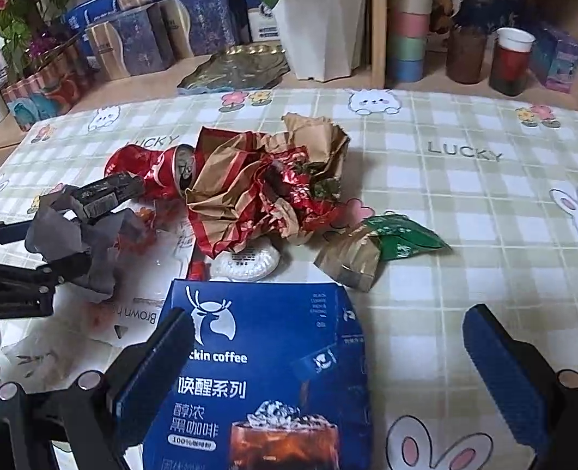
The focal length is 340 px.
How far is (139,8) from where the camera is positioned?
1.897 ft

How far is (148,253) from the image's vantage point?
29.7cm

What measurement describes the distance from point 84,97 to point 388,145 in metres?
0.78

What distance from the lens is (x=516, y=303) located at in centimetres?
22.2

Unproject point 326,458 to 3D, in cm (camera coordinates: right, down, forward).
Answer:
(1.7, 12.8, 16.1)

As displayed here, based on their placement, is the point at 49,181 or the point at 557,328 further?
the point at 49,181

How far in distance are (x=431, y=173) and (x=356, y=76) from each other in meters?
0.29

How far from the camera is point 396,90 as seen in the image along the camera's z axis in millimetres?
431

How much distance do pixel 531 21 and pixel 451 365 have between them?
71.6cm

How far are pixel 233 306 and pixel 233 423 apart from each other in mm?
77

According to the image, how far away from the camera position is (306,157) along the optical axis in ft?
0.90

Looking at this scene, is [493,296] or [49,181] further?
[49,181]

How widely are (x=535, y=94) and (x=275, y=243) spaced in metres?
0.56

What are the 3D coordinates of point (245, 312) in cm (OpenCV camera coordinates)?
(-2.9, 5.1, 21.5)

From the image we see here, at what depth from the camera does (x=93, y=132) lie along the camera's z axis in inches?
19.31

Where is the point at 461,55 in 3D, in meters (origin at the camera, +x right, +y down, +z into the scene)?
(0.291, -0.311, 0.462)

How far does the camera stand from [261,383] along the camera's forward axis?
201 millimetres

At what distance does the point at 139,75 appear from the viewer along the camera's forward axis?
703 mm

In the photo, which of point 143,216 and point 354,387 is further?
point 143,216

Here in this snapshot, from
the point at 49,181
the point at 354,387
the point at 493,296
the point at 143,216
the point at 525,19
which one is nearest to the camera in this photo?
the point at 354,387

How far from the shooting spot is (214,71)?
0.62 meters

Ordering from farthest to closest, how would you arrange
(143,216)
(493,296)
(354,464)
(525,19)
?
(525,19)
(143,216)
(493,296)
(354,464)

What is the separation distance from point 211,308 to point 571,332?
0.920ft
